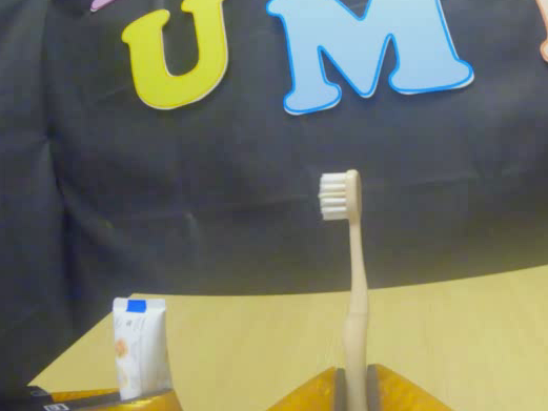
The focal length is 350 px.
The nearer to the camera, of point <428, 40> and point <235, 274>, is point <428, 40>.
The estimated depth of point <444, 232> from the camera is 57.2 centimetres.
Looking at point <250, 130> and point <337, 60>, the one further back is point <250, 130>.
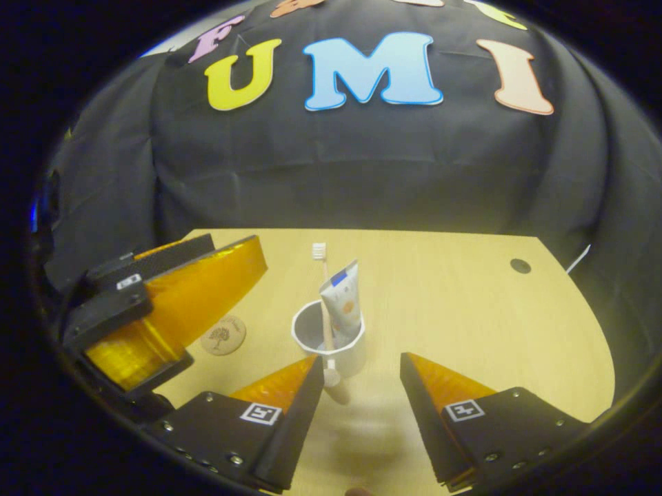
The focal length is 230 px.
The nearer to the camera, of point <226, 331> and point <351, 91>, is point <226, 331>.
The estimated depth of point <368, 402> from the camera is 21.5 centimetres.
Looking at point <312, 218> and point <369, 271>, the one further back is point <312, 218>.
